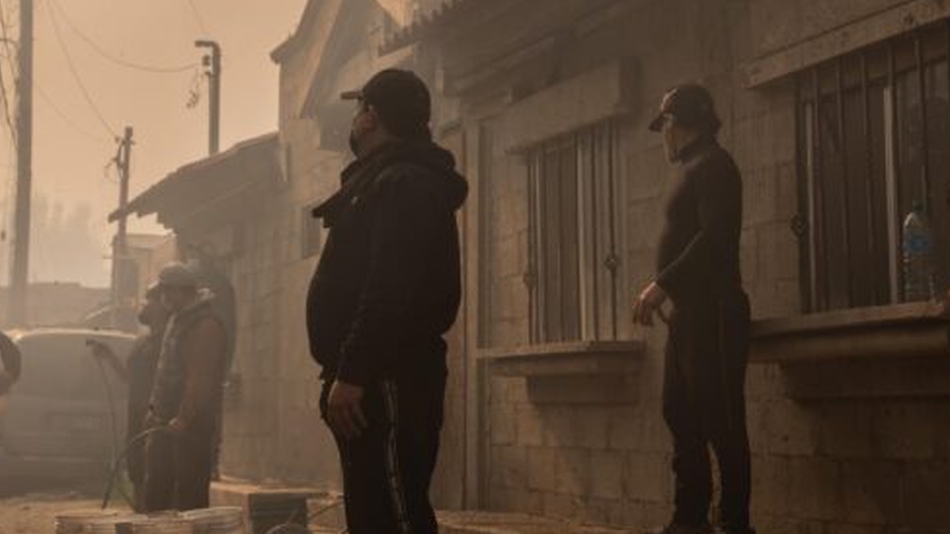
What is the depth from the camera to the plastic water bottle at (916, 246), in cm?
680.1
